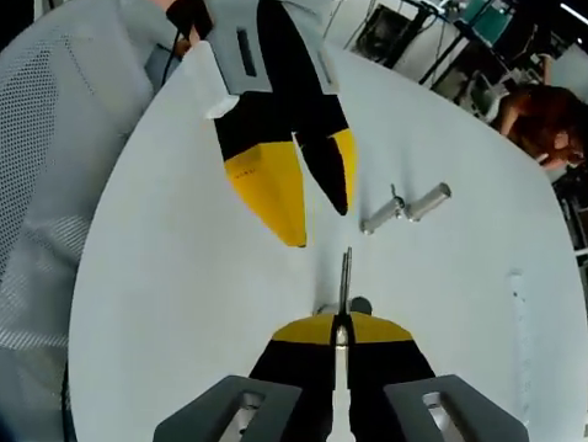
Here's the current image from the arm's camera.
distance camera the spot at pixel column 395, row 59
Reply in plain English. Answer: Roughly 27.9 inches from the viewpoint.
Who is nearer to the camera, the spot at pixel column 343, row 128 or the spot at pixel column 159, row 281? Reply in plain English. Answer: It looks like the spot at pixel column 343, row 128 is nearer.
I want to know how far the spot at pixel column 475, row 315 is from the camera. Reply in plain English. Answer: Close to 10.5 inches.
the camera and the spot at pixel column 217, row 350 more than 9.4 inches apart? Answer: No
